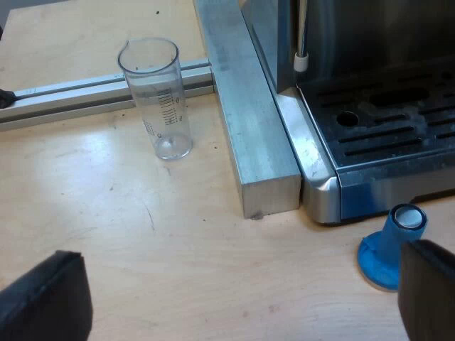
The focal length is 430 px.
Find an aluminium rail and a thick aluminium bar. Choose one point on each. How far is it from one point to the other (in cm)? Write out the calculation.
Aluminium rail: pixel (65, 96), depth ~ 48.1 cm
Thick aluminium bar: pixel (249, 121), depth ~ 40.4 cm
Gap in the image plane ~ 20.5 cm
Depth gap = 48.1 - 40.4 = 7.7 cm
Total distance = sqrt(gap in the image plane**2 + depth gap**2) = sqrt(20.5**2 + 7.7**2) = 21.9 cm
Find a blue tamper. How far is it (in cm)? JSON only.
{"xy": [392, 245], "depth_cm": 31.6}
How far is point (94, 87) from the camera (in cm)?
48.9
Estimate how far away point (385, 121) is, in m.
0.382
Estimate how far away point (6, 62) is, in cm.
58.8
